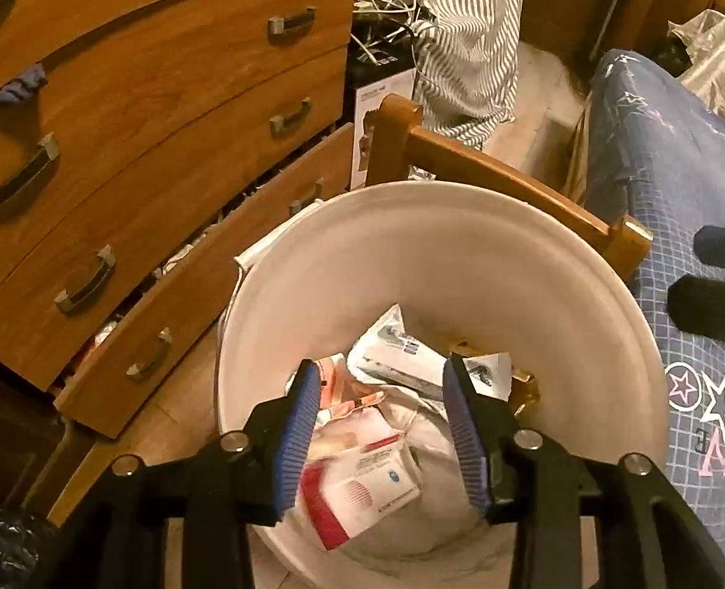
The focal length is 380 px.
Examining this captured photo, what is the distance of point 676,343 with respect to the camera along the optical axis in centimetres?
20.8

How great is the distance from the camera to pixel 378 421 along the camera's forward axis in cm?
27.5

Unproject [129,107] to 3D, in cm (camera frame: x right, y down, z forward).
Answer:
(-26.1, -20.2, 32.0)

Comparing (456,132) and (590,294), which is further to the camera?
(456,132)

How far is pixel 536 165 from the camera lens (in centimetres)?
113.7

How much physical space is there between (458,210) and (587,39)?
8.151ft

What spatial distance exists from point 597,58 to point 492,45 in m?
1.45

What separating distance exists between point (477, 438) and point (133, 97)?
0.44 metres

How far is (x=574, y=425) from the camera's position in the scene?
219 mm

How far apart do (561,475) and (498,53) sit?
141.2cm

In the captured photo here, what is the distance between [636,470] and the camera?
56 mm

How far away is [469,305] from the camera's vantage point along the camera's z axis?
0.935 ft

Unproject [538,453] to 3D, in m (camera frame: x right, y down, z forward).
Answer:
(0.036, 0.033, 0.067)

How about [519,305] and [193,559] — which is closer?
[193,559]

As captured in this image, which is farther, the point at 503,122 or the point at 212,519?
the point at 503,122

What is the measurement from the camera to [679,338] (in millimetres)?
210

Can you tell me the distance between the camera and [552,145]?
1.23 meters
